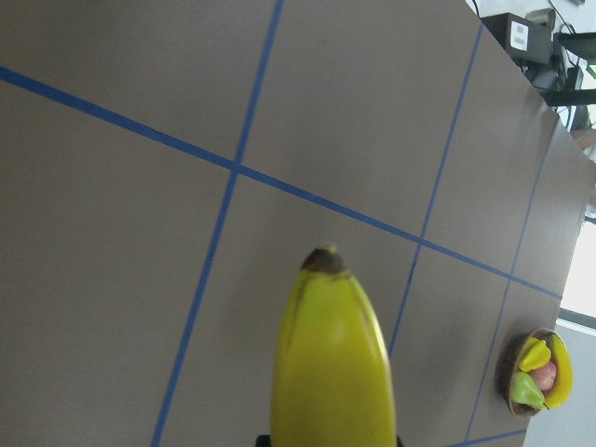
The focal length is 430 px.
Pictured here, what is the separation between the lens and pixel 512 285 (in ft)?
3.381

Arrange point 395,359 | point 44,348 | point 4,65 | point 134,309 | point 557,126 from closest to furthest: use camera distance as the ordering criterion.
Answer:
point 4,65, point 44,348, point 134,309, point 395,359, point 557,126

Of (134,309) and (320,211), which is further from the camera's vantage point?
(320,211)

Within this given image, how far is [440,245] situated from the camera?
0.789 m

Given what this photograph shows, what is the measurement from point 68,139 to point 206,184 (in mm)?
139

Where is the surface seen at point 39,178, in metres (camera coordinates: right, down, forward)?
(-0.218, -0.040, 0.365)

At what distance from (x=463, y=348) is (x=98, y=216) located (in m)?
0.790

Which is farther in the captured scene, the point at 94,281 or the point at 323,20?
the point at 323,20

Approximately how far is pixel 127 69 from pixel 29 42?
7.8cm

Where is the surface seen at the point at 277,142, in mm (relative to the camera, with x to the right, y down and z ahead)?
(-24, -100, 518)

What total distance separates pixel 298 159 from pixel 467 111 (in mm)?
400

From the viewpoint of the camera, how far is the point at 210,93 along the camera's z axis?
45.2 centimetres

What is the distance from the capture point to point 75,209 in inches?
15.23

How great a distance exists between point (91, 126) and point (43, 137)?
0.132ft

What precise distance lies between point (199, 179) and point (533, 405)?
103.9cm

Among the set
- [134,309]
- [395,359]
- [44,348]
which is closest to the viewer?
[44,348]

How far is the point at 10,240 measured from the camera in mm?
358

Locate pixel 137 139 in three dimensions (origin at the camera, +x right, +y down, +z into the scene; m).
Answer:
(-0.153, -0.082, 0.411)

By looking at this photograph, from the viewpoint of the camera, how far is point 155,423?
47.3 cm

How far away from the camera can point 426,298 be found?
78.8 cm

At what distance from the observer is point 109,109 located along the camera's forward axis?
15.40 inches

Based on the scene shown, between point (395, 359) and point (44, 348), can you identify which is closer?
point (44, 348)

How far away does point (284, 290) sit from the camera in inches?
22.16
